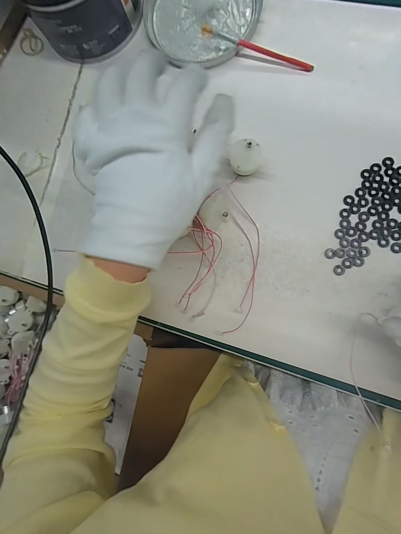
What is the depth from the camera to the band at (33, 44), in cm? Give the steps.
Opposite edges: (29, 28), (29, 56)
Actual span parallel to the image plane ≈ 3.6 cm
Span in the image = 56 − 28 = 28 px
Focal length ≈ 250 px
Distance = focal length × actual span ÷ span in the image = 250 × 3.6 ÷ 28 = 32.1 cm
